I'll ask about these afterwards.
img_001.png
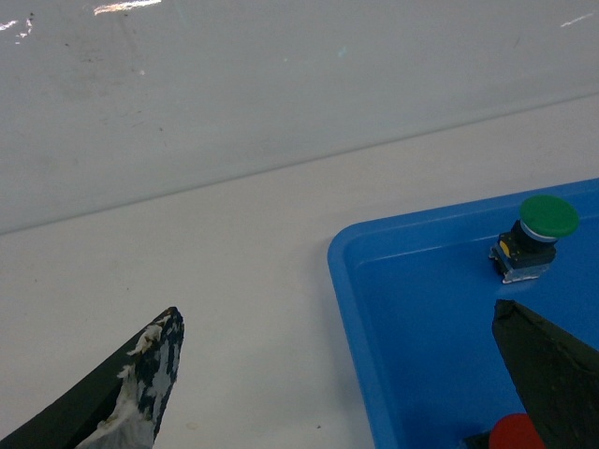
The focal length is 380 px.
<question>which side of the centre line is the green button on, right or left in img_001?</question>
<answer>right</answer>
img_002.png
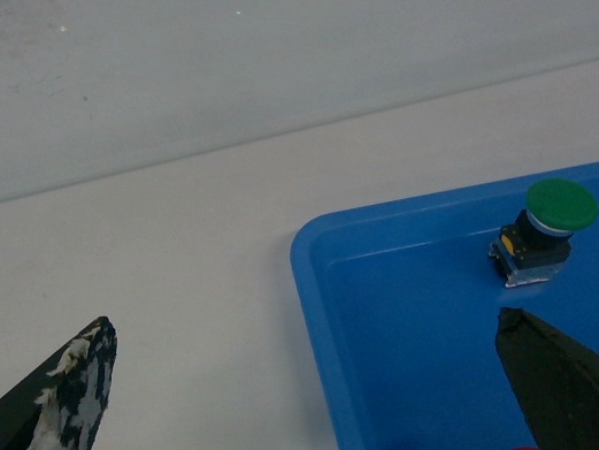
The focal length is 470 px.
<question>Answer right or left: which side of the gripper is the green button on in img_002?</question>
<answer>right</answer>
